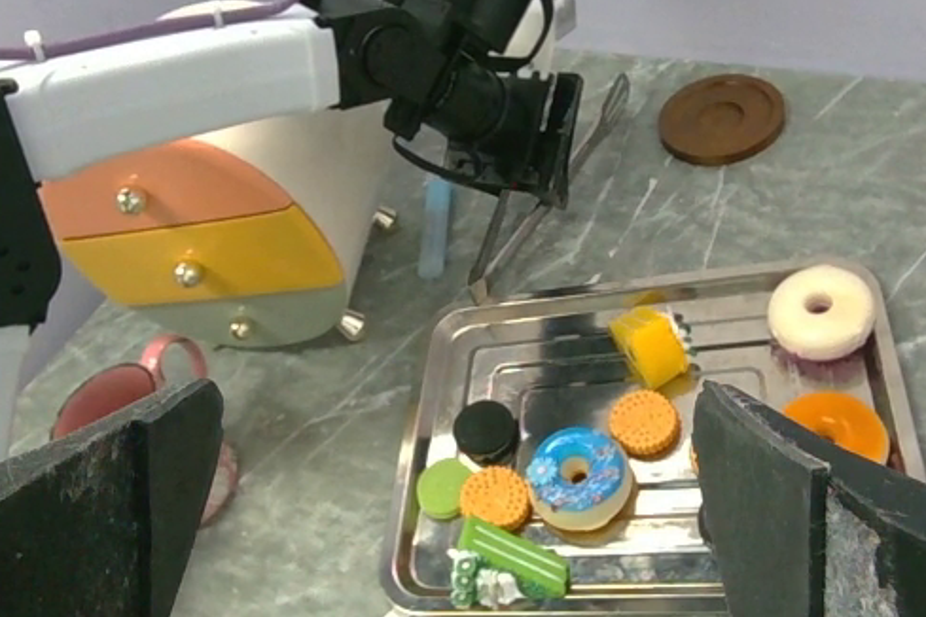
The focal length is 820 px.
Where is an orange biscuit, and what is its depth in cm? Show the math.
Location: (497, 493)
Edges: (465, 483), (528, 508)
Size in the image = √((528 - 465)² + (508 - 483)²) = 68 px
Real size ≈ 4.7 cm
Distance from the camera = focal length · real size / size in the image = 820 · 4.7 / 68 = 56.7 cm
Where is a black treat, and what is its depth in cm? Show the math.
Location: (485, 424)
Edges: (460, 410), (512, 452)
Size in the image = √((512 - 460)² + (452 - 410)²) = 67 px
Real size ≈ 5.0 cm
Distance from the camera = focal length · real size / size in the image = 820 · 5.0 / 67 = 61.2 cm
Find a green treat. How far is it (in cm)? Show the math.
Location: (519, 557)
Edges: (464, 525), (566, 583)
Size in the image = √((566 - 464)² + (583 - 525)²) = 117 px
Real size ≈ 7.3 cm
Distance from the camera = focal length · real size / size in the image = 820 · 7.3 / 117 = 51.2 cm
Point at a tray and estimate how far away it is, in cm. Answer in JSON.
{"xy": [519, 351], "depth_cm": 65.2}
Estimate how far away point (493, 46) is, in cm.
53.8
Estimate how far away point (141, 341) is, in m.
0.811
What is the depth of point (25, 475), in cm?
9.4
